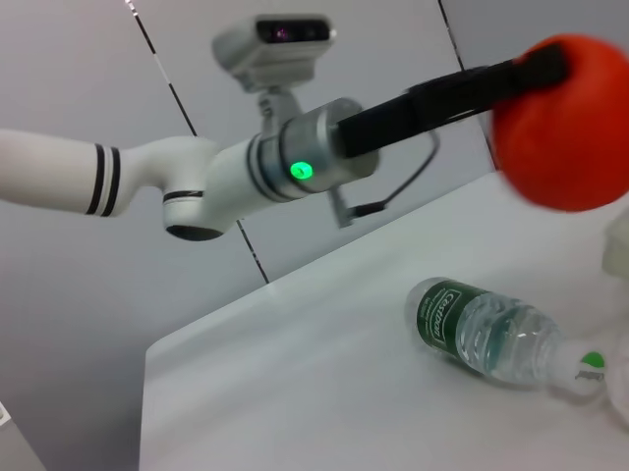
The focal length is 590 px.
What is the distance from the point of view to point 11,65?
0.734 m

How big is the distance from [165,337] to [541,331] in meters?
0.579

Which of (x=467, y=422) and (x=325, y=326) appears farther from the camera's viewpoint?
(x=325, y=326)

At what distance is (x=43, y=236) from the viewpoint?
0.786m

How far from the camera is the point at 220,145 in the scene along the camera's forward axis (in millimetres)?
825

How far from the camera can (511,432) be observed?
0.385m

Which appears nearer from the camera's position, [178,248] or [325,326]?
[325,326]

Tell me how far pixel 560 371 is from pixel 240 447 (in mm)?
267

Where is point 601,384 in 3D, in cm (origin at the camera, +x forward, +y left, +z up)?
(39.3, -18.3, -9.6)

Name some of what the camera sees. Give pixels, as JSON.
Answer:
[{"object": "orange", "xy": [565, 122]}]

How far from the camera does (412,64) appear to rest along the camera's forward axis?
87.3cm

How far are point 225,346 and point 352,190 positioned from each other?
12.28 inches

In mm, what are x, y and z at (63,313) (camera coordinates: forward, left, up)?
(812, 349, -104)

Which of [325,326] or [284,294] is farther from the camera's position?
[284,294]

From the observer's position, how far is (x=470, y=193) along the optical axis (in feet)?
2.892

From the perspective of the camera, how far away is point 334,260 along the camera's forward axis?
85.0 centimetres

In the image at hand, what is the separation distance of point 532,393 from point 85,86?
0.639 meters

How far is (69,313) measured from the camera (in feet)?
2.669
